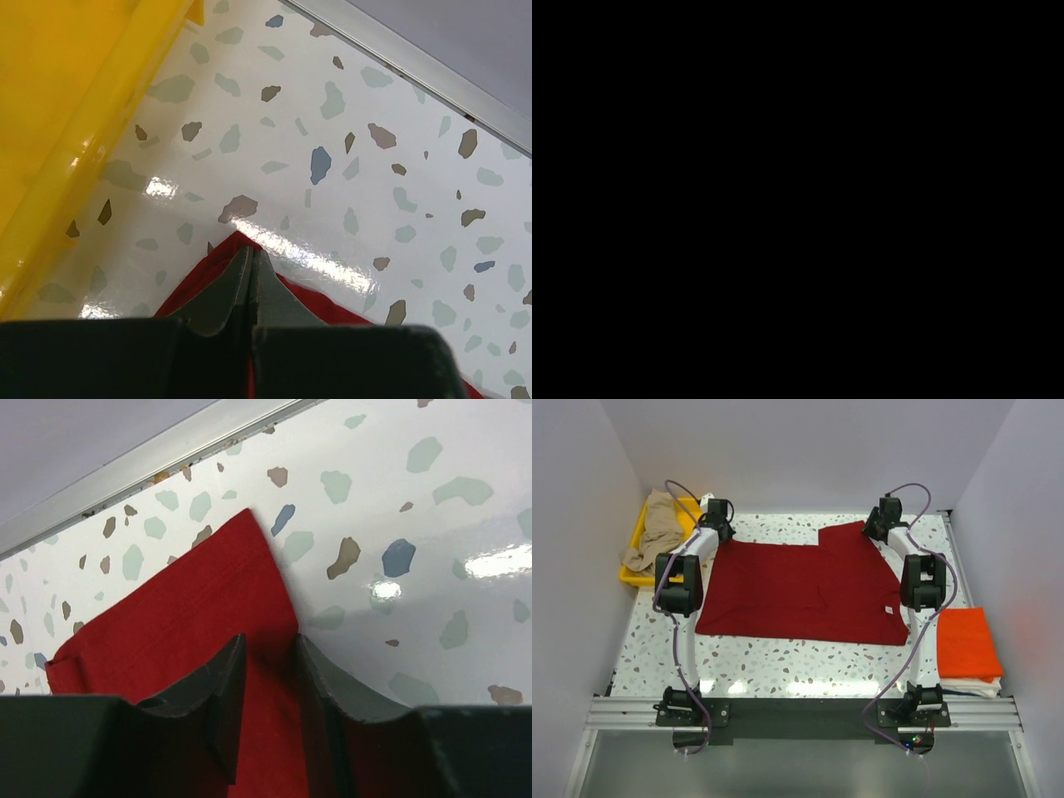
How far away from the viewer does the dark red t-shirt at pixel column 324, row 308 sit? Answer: ~186 millimeters
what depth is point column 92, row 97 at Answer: ~106 millimeters
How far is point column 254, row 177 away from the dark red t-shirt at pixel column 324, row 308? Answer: ~85 millimeters
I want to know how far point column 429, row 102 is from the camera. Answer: ~202 millimeters
